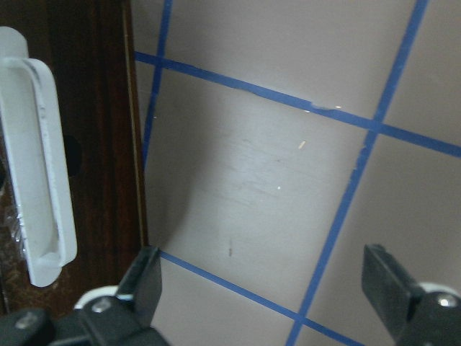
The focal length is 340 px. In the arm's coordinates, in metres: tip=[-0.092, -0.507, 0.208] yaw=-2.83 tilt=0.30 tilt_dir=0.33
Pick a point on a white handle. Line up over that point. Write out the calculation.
White handle: pixel (29, 109)
Where the gripper would land: (310, 168)
Gap right in the picture: about -0.189 m
Gap up in the picture: about 0.067 m
Picture right, in the arm's axes = (cos(yaw), sin(yaw)) = (cos(-2.83), sin(-2.83)) = (-0.952, -0.307)
Picture up, in the arm's axes = (-sin(yaw), cos(yaw)) = (0.307, -0.952)
Move = gap right * picture right + gap up * picture up = -0.189 * (-0.952, -0.307) + 0.067 * (0.307, -0.952) = (0.200, -0.006) m
New position = tip + move = (-0.092, -0.507) + (0.200, -0.006) = (0.108, -0.513) m
Distance to move = sqrt(0.200^2 + (-0.006)^2) = 0.200 m
Lined up before moving (within 0.02 m)? 0.200 >= 0.02, so no
